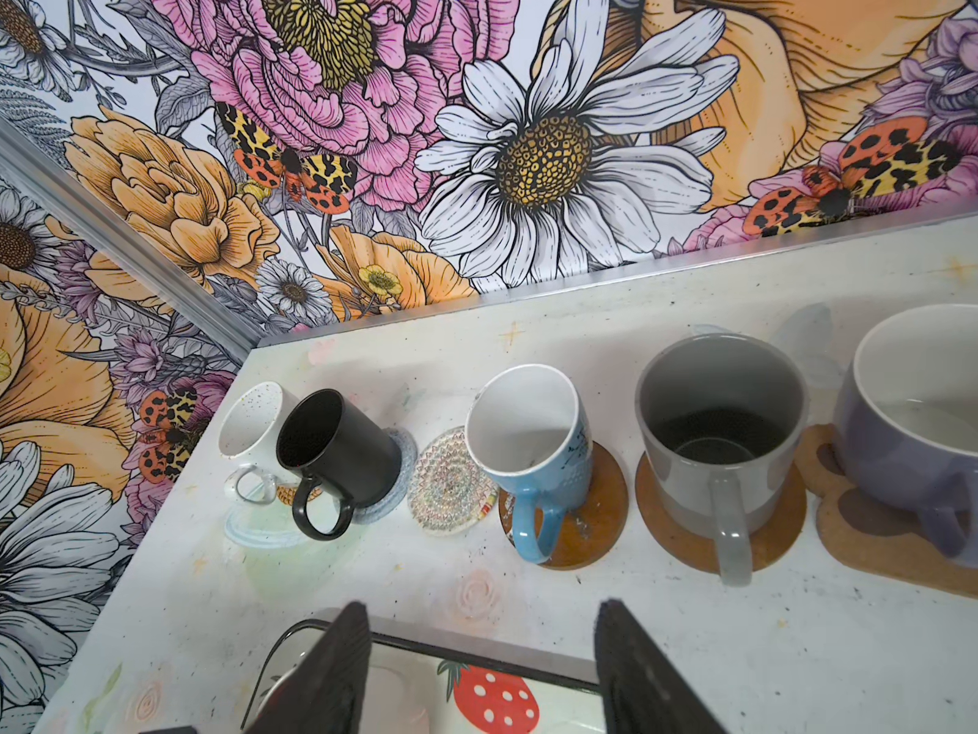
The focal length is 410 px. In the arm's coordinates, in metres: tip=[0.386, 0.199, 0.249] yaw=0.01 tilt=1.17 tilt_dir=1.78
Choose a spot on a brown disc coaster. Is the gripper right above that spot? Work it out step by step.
Brown disc coaster: pixel (593, 526)
Going straight down, the gripper lands at: (632, 689)
Offset right in the image ≈ -0.006 m
Offset up in the image ≈ 0.099 m
Image right, in the arm's axes = (cos(yaw), sin(yaw)) = (cos(0.01), sin(0.01)) = (1.000, 0.010)
Image up, in the arm's axes = (-sin(yaw), cos(yaw)) = (-0.010, 1.000)
Move = offset right · image right + offset up · image up = -0.006 · (1.000, 0.010) + 0.099 · (-0.010, 1.000) = (-0.007, 0.099) m
New position = tip + move = (0.386, 0.199) + (-0.007, 0.099) = (0.379, 0.298) m
Distance to move = √((-0.007)² + 0.099²) = 0.099 m
Lined up (within 0.02 m)? 0.099 ≥ 0.02, so no
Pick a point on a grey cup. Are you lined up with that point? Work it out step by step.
Grey cup: pixel (719, 373)
Going straight down, the gripper lands at: (632, 689)
Offset right in the image ≈ 0.099 m
Offset up in the image ≈ 0.143 m
Image right, in the arm's axes = (cos(yaw), sin(yaw)) = (cos(0.01), sin(0.01)) = (1.000, 0.010)
Image up, in the arm's axes = (-sin(yaw), cos(yaw)) = (-0.010, 1.000)
Move = offset right · image right + offset up · image up = 0.099 · (1.000, 0.010) + 0.143 · (-0.010, 1.000) = (0.098, 0.144) m
New position = tip + move = (0.386, 0.199) + (0.098, 0.144) = (0.484, 0.343) m
Distance to move = √(0.098² + 0.144²) = 0.174 m
Lined up (within 0.02 m)? 0.174 ≥ 0.02, so no
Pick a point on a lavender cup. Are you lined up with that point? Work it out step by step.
Lavender cup: pixel (959, 396)
Going straight down, the gripper lands at: (632, 689)
Offset right in the image ≈ 0.231 m
Offset up in the image ≈ 0.132 m
Image right, in the arm's axes = (cos(yaw), sin(yaw)) = (cos(0.01), sin(0.01)) = (1.000, 0.010)
Image up, in the arm's axes = (-sin(yaw), cos(yaw)) = (-0.010, 1.000)
Move = offset right · image right + offset up · image up = 0.231 · (1.000, 0.010) + 0.132 · (-0.010, 1.000) = (0.230, 0.134) m
New position = tip + move = (0.386, 0.199) + (0.230, 0.134) = (0.616, 0.333) m
Distance to move = √(0.230² + 0.134²) = 0.266 m
Lined up (within 0.02 m)? 0.266 ≥ 0.02, so no
